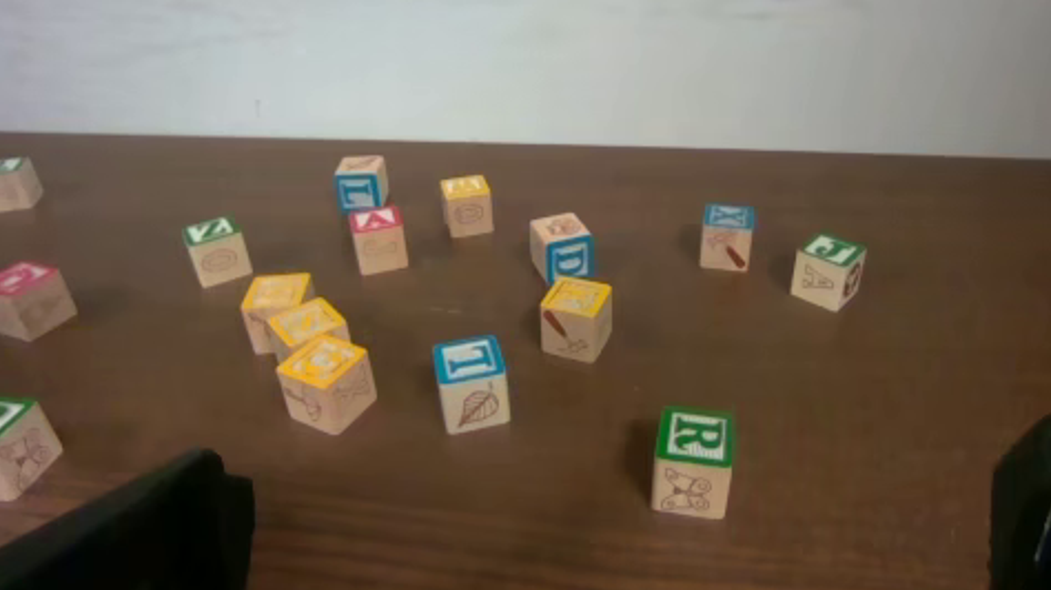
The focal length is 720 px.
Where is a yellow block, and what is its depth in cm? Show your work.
Pixel: (577, 296)
Edges: (548, 291), (605, 301)
Size in the image = sqrt((605 - 548)^2 + (301 - 291)^2) = 58 px
Physical size: about 3.1 cm
Distance from the camera = focal length * physical size / size in the image = 720 * 3.1 / 58 = 38.5 cm
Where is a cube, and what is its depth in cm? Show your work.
Pixel: (468, 362)
Edges: (464, 339), (480, 426)
Size in the image = sqrt((480 - 464)^2 + (426 - 339)^2) = 88 px
Physical size: about 4.1 cm
Distance from the camera = focal length * physical size / size in the image = 720 * 4.1 / 88 = 33.5 cm
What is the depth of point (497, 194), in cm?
56.2
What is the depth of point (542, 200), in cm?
55.0
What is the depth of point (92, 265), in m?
0.47
